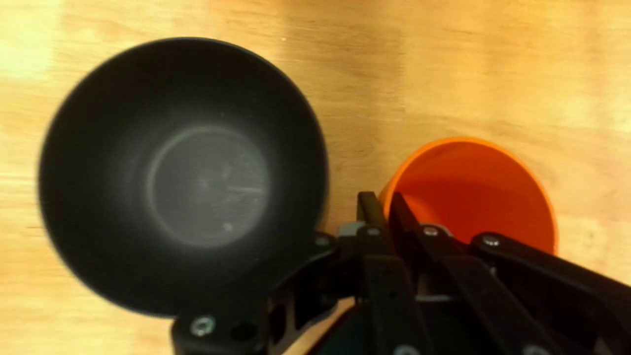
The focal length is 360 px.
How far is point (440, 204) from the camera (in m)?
0.215
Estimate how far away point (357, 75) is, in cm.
30.8
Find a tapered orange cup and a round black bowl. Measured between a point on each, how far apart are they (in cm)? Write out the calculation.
Tapered orange cup: pixel (478, 194), depth: about 19.1 cm
Round black bowl: pixel (207, 183), depth: about 28.5 cm
Offset in the image plane: about 17.2 cm
Depth offset = 28.5 - 19.1 = 9.4 cm
Total distance = sqrt(offset in the image plane^2 + depth offset^2) = sqrt(17.2^2 + 9.4^2) = 19.6 cm
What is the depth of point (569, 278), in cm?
10.1
